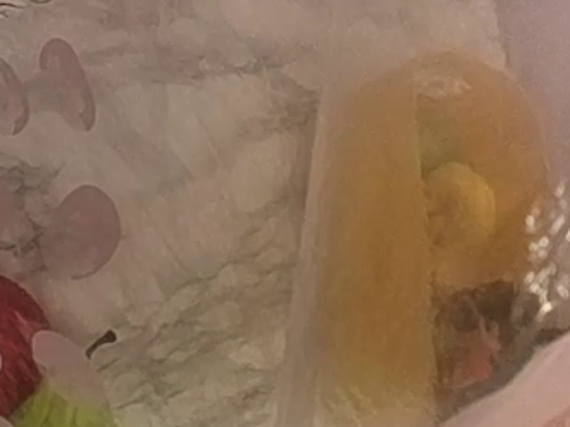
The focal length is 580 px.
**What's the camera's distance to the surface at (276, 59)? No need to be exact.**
From the lens, the surface at (276, 59) is about 0.26 m away.

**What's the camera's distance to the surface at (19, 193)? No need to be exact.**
From the lens, the surface at (19, 193) is about 0.21 m away.

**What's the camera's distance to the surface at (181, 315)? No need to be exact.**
From the lens, the surface at (181, 315) is about 0.21 m away.

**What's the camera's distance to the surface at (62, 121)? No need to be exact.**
From the lens, the surface at (62, 121) is about 0.22 m away.

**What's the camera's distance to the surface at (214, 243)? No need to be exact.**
From the lens, the surface at (214, 243) is about 0.22 m away.

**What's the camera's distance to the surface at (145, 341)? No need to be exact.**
From the lens, the surface at (145, 341) is about 0.21 m away.

